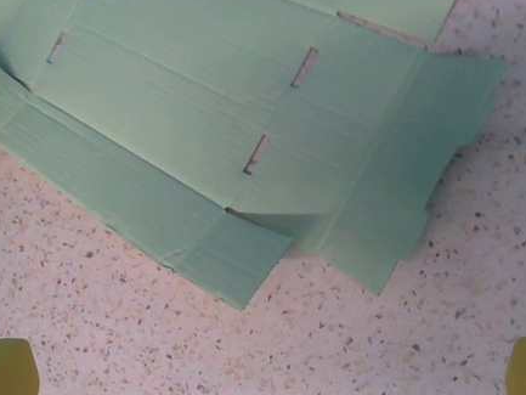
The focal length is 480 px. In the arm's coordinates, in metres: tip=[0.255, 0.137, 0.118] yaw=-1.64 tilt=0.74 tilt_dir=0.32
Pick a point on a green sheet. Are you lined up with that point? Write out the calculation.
Green sheet: pixel (157, 32)
Going straight down, the gripper lands at: (358, 323)
Error right in the image ~ -0.096 m
Error up in the image ~ 0.147 m
Image right, in the arm's axes = (cos(yaw), sin(yaw)) = (cos(-1.64), sin(-1.64)) = (-0.069, -0.998)
Image up, in the arm's axes = (-sin(yaw), cos(yaw)) = (0.998, -0.069)
Move = error right * image right + error up * image up = -0.096 * (-0.069, -0.998) + 0.147 * (0.998, -0.069) = (0.153, 0.086) m
Target = tip + move = (0.255, 0.137) + (0.153, 0.086) = (0.408, 0.223) m
Length of the move = sqrt(0.153**2 + 0.086**2) = 0.176 m
Lined up (within 0.02 m)? 0.176 >= 0.02, so no
